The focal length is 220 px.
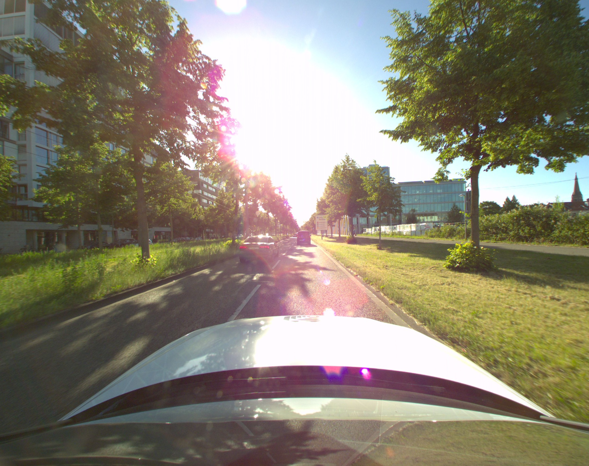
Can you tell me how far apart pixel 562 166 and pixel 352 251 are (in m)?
10.4

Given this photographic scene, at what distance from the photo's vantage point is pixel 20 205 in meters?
32.6

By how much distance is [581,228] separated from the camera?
42.8ft

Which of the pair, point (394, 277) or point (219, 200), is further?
point (219, 200)

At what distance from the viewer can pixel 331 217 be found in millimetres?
36426

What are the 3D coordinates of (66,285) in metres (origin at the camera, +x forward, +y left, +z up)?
(5.17, 5.45, -1.25)

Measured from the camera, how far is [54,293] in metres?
4.60

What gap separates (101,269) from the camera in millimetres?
5844

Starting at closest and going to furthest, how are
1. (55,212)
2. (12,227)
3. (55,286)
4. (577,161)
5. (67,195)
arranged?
(55,286) → (577,161) → (67,195) → (55,212) → (12,227)

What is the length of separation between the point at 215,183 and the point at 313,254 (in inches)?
416

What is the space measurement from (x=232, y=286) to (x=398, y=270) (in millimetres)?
5726

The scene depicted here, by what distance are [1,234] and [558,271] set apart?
54.8 metres

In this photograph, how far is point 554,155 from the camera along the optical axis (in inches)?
266

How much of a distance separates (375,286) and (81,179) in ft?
85.1

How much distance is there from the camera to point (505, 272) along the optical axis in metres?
7.22

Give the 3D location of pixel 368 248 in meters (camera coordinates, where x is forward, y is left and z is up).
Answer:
(19.06, -6.00, -1.43)

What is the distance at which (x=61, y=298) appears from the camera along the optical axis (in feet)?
14.7

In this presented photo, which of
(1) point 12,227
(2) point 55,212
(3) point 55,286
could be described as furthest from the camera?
(1) point 12,227

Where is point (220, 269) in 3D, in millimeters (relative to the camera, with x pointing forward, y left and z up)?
(9201, 3248, -1568)

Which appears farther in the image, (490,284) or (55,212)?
(55,212)

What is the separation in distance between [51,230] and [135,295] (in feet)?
169

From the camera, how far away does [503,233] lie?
59.0 feet

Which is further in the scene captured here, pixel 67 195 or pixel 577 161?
pixel 67 195
